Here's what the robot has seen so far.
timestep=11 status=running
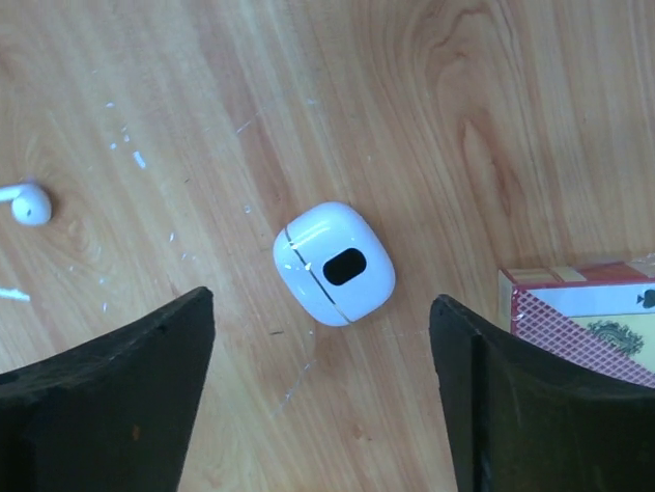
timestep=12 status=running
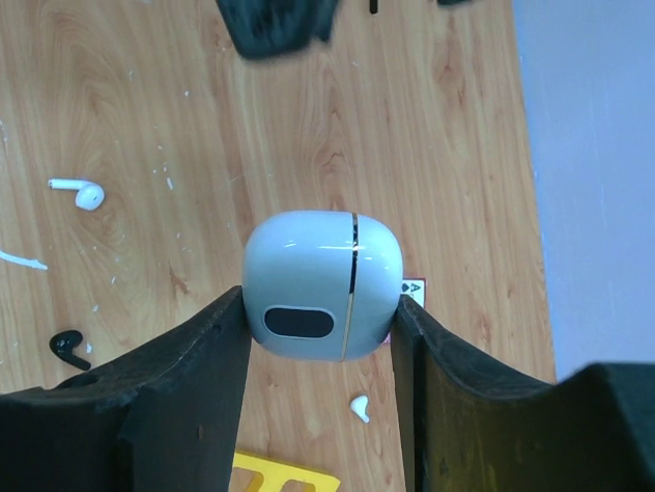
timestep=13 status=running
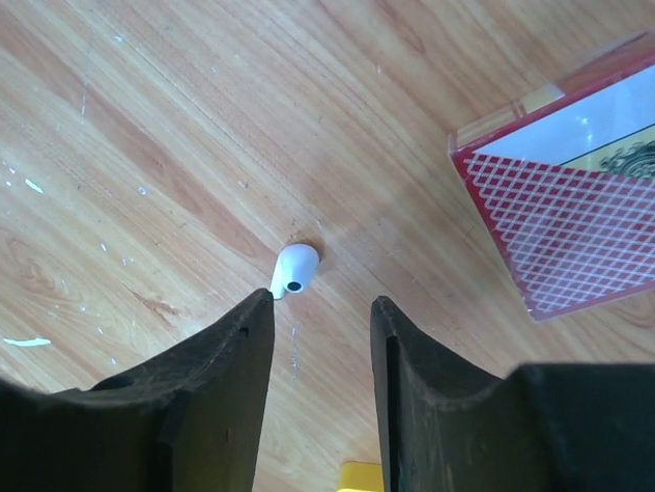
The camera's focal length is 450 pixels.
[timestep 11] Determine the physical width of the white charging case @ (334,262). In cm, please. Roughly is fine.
About 4 cm across.

